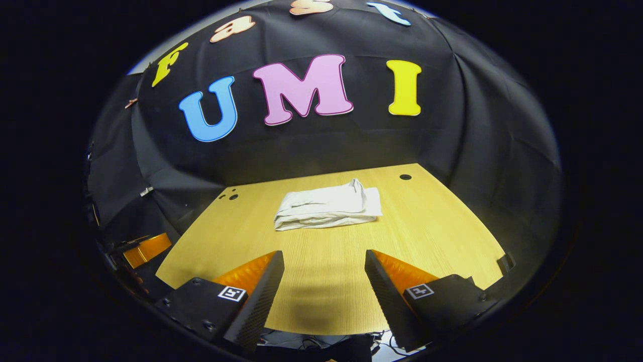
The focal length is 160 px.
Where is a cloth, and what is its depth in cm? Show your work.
Pixel: (338, 205)
Endpoints: (276, 212), (379, 197)
Size in the image = √((379 − 276)² + (212 − 197)²) = 104 px
Actual size ≈ 34.4 cm
Distance = focal length × actual size ÷ size in the image = 160 × 34.4 ÷ 104 = 52.9 cm
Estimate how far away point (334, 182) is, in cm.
73.7
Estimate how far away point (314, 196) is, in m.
0.557
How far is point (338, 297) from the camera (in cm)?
26.8
